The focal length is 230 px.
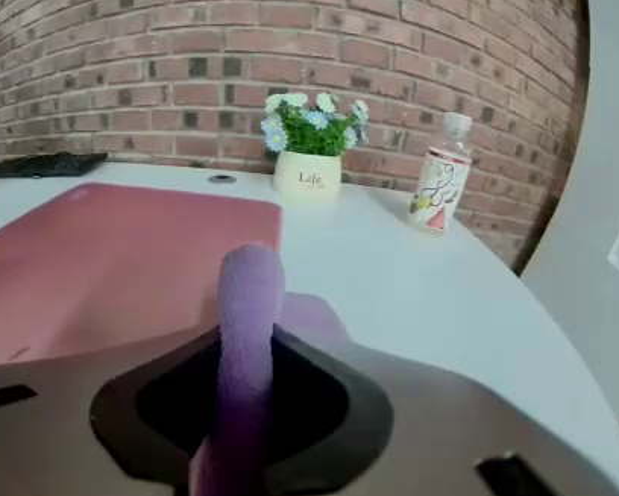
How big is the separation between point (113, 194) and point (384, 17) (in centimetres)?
64.7

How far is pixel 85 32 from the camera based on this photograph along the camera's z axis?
22.4 centimetres

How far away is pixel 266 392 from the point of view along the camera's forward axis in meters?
0.09

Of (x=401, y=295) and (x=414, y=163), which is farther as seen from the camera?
(x=414, y=163)

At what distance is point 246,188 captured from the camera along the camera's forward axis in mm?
400

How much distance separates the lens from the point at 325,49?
0.38m

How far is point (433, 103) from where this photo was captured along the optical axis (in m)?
0.47

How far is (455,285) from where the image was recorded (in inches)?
10.44

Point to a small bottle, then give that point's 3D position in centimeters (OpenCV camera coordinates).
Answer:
[442,190], at (19.8, -7.8, 32.5)

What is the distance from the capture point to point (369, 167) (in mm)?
539

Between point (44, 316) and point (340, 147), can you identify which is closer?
point (44, 316)

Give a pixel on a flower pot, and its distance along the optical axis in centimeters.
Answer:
(308, 175), 37.9 centimeters

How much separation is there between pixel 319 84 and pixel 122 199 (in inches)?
17.67

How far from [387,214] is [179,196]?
0.36 metres

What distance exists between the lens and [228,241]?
253 millimetres

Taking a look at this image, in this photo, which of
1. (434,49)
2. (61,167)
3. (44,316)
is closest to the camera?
(44,316)

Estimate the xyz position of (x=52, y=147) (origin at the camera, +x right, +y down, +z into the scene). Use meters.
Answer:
(-0.737, -0.272, 0.359)

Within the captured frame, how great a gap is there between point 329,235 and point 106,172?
498 mm

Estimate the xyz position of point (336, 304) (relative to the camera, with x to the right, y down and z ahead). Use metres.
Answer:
(0.024, 0.050, 0.212)

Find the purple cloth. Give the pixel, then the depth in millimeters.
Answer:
(246,332), 90 millimeters
